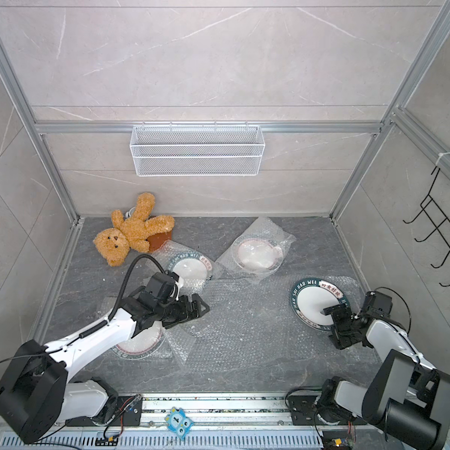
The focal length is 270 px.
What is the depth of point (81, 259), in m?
1.083
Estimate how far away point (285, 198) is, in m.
1.199
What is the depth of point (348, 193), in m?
1.147
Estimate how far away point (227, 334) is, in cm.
88.1
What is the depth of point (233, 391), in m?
0.790
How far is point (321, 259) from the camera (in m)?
1.088
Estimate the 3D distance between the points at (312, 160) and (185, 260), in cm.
62.4
